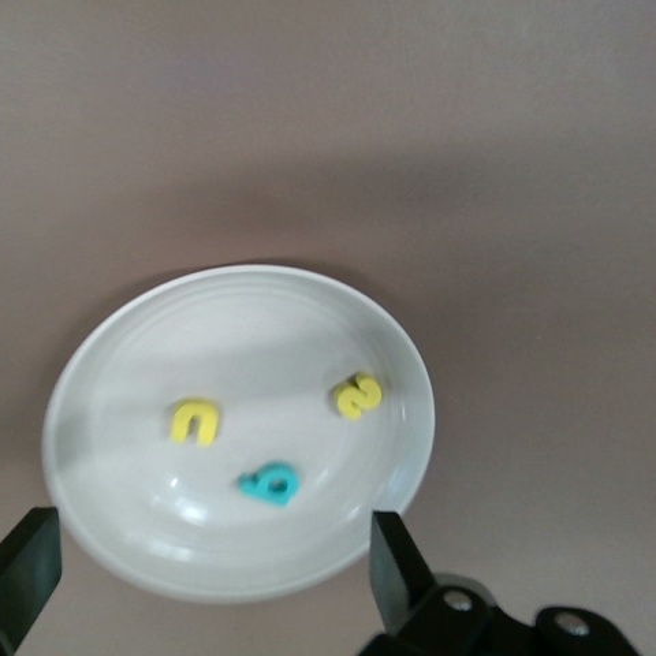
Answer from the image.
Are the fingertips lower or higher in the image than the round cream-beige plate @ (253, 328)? The fingertips are lower in the image.
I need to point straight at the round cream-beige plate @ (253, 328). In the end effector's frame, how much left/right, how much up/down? You'd move 1.1 centimetres right and 4.8 centimetres up.
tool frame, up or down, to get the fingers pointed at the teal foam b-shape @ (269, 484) Go down.
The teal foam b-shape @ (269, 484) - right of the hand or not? Yes.
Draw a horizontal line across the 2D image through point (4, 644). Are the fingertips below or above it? In the 2D image, the fingertips are above point (4, 644).
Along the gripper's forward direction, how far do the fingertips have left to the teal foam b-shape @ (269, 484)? 13.7 centimetres in the pointing direction.
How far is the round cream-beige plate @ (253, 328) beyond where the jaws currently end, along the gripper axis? Close to 11.2 centimetres.
